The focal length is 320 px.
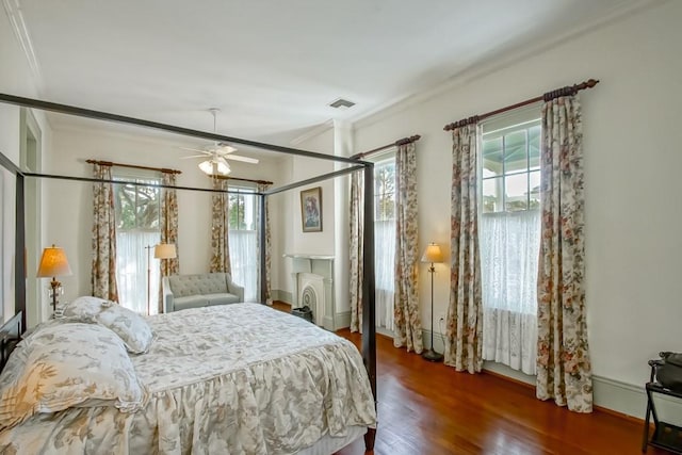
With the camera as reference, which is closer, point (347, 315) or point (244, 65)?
point (244, 65)

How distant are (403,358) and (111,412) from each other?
301 cm

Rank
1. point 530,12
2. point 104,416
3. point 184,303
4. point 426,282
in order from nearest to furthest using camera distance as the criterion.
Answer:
point 104,416 < point 530,12 < point 426,282 < point 184,303

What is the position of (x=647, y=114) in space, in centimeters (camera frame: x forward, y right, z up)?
(235, 225, 83)

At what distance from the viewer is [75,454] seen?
1202 millimetres

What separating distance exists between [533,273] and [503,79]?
1.91m

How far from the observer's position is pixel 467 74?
3344 millimetres

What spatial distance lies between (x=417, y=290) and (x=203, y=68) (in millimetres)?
3372

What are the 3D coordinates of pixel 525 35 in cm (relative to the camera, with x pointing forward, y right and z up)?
(271, 157, 163)

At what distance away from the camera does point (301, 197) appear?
18.3 ft

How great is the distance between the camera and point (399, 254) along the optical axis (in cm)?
408

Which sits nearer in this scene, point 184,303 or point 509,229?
point 509,229

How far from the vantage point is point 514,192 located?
313cm

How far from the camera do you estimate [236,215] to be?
6.19 metres

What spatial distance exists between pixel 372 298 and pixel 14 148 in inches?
123

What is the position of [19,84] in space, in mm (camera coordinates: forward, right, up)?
(2666, -2680, 1191)

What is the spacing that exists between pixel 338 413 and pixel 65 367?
4.42 feet

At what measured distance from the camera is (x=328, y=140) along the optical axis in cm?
490

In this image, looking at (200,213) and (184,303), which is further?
(200,213)

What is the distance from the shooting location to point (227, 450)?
1.50 metres

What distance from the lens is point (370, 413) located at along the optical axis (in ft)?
6.47

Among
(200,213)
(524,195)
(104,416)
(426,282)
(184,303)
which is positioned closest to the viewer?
(104,416)

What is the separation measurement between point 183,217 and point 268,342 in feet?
14.1
